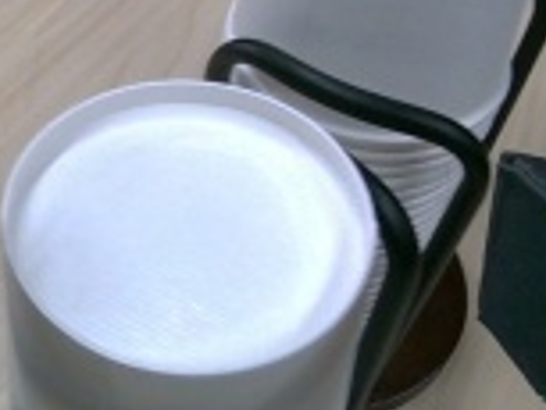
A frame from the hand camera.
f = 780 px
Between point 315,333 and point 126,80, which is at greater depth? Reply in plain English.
I'd go with point 126,80.
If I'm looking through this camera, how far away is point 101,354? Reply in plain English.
The camera is 9.5 cm from point 101,354.
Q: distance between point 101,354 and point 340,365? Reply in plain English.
3.9 cm or so.
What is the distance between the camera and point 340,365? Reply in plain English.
11.9 cm from the camera.
